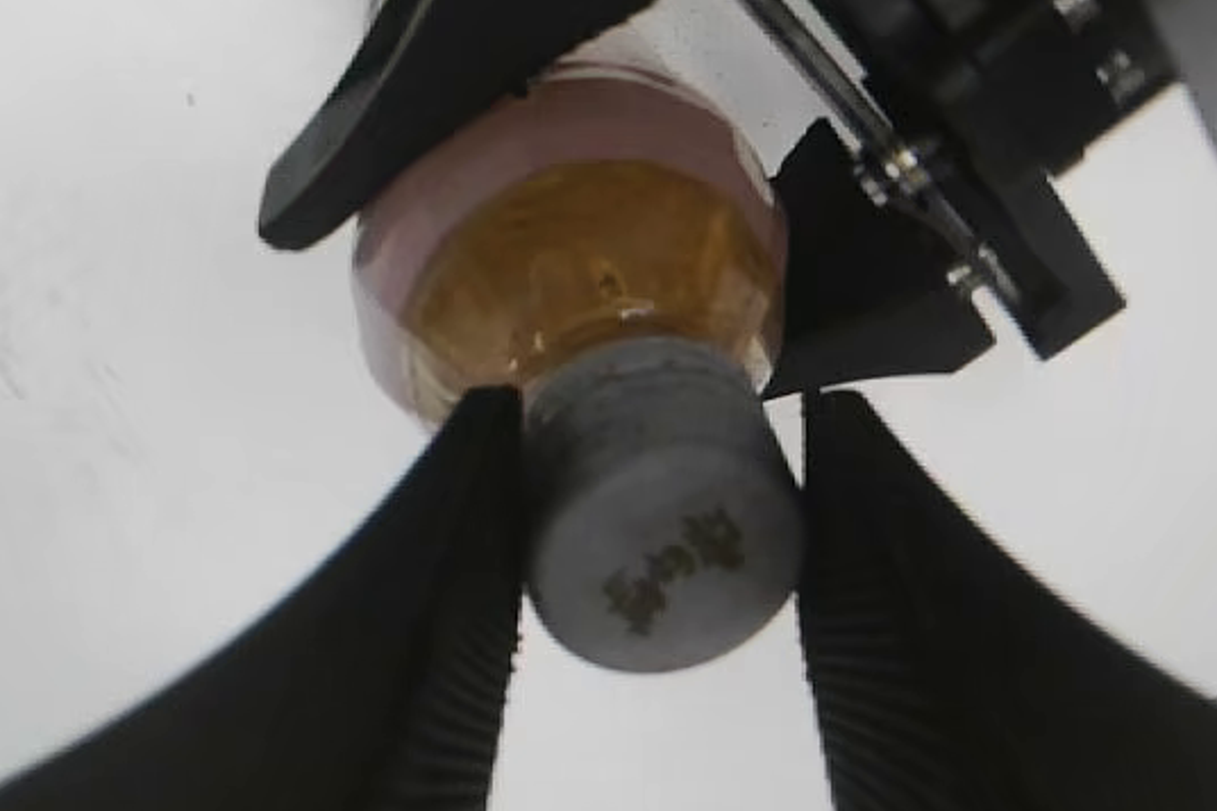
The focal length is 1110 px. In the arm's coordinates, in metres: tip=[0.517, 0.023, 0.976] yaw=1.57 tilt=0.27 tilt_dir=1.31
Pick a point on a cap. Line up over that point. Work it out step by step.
Cap: pixel (659, 528)
Spot straight below the gripper: (666, 482)
Offset right in the image ≈ -0.005 m
Offset up in the image ≈ 0.006 m, after correcting for the viewing angle (in raw pixels, the point is below the landing spot)
Image right, in the arm's axes = (cos(yaw), sin(yaw)) = (cos(1.57), sin(1.57)) = (0.001, 1.000)
Image up, in the arm's axes = (-sin(yaw), cos(yaw)) = (-1.000, 0.001)
Move = offset right * image right + offset up * image up = -0.005 * (0.001, 1.000) + 0.006 * (-1.000, 0.001) = (-0.006, -0.005) m
Goal = tip + move = (0.517, 0.023) + (-0.006, -0.005) = (0.511, 0.018) m
Distance to move = sqrt((-0.006)^2 + (-0.005)^2) = 0.008 m
Lined up before moving (within 0.02 m)? 0.008 < 0.02, so yes
